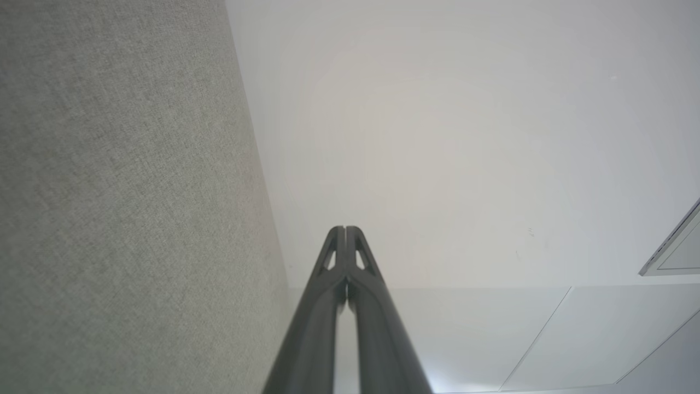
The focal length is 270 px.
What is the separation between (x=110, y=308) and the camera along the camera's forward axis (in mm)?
142

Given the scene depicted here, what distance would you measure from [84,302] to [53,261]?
28 mm

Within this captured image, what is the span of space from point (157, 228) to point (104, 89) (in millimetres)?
87

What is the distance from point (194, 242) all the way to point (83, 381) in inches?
4.00

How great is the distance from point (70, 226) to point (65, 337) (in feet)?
0.17

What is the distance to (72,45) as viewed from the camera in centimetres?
12.3

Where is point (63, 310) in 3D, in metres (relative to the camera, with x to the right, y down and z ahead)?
(-0.134, 0.056, 0.119)

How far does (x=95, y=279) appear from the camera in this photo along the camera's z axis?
0.13m

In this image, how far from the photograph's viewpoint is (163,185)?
0.18 metres

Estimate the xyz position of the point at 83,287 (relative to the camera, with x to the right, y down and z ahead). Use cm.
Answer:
(-13.3, 4.9, 12.8)

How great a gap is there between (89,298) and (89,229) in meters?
0.04

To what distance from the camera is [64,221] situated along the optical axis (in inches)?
4.74

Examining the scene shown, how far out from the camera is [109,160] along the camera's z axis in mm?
142

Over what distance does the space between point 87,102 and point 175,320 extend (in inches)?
5.91

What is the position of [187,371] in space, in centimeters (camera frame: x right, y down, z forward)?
(-12.3, 13.8, 19.9)

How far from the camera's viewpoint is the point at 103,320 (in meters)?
0.14

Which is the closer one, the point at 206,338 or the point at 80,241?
the point at 80,241

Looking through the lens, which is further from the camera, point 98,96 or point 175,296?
point 175,296

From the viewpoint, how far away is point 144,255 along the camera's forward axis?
164 mm

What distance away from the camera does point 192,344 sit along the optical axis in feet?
0.67

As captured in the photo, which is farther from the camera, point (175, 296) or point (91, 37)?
point (175, 296)
